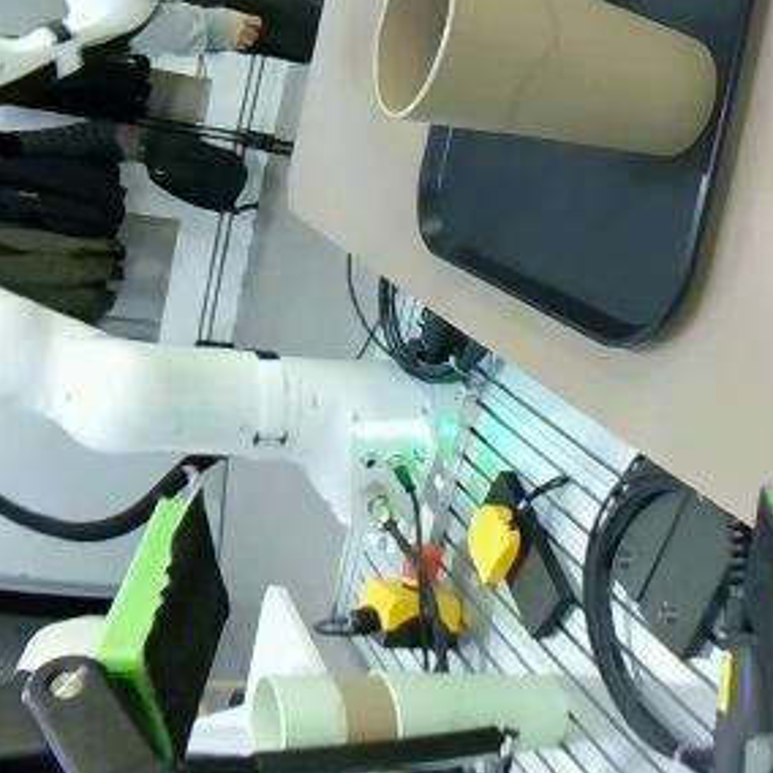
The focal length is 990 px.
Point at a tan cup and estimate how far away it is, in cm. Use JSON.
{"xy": [494, 47], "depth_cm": 42.3}
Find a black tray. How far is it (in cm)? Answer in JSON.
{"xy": [591, 235], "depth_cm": 57.7}
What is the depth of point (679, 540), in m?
0.667
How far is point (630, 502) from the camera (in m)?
0.706
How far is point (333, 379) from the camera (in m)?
1.002
